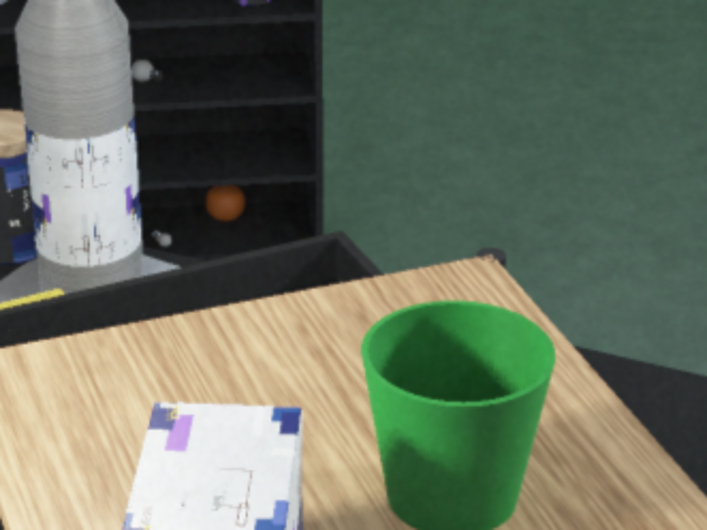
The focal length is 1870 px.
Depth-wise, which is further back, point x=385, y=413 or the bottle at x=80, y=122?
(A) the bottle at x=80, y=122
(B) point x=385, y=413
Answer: A
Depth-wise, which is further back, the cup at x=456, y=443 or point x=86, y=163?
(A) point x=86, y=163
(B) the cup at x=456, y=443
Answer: A
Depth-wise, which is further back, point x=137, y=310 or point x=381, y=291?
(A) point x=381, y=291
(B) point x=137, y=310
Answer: B
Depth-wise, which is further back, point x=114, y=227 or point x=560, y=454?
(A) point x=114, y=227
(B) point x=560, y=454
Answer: A
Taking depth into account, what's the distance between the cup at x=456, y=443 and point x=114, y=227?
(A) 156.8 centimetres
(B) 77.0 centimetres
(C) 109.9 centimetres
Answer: B
